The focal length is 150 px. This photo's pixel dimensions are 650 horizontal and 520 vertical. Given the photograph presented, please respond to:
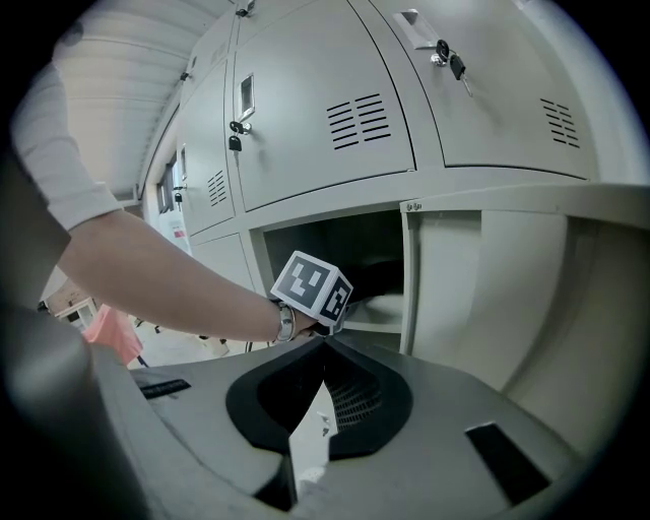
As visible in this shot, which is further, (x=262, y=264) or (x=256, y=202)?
(x=262, y=264)

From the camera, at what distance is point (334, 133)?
5.98 inches

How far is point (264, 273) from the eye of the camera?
0.913 ft

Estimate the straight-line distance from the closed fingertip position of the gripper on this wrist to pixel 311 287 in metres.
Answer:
0.07

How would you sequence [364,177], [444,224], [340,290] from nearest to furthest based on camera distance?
1. [444,224]
2. [364,177]
3. [340,290]

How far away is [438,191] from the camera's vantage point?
12.9 cm

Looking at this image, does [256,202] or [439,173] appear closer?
[439,173]

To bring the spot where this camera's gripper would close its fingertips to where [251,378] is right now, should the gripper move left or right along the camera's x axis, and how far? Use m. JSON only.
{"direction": "left", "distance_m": 0.027}

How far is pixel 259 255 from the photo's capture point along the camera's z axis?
10.62 inches

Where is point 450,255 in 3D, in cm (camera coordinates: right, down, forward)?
(10.2, -0.3, 10.5)

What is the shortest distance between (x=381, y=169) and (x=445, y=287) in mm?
136

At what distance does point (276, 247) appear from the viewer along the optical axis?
1.038 feet

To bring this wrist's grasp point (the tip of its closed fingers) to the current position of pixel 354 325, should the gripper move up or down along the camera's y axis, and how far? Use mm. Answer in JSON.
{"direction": "down", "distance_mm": 81}

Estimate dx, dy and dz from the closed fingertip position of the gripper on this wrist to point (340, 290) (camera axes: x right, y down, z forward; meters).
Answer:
(0.027, -0.012, 0.087)

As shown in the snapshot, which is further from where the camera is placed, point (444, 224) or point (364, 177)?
point (364, 177)

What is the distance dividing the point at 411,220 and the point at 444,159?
75 millimetres

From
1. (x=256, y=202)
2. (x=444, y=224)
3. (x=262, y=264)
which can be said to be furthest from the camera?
(x=262, y=264)

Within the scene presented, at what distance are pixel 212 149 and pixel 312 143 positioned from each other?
0.25m

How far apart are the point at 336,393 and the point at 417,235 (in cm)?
16.1

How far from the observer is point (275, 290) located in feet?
0.59

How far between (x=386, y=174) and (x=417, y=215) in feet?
0.18

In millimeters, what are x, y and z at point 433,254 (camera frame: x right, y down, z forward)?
(104, -4, 131)

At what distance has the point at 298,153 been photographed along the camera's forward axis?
0.18 meters

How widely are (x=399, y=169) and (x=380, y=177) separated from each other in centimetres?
2.2

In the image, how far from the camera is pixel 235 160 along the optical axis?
0.22 meters

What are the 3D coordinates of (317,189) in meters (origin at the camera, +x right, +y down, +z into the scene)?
(-0.010, -0.088, 0.184)

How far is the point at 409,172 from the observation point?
13.5 cm
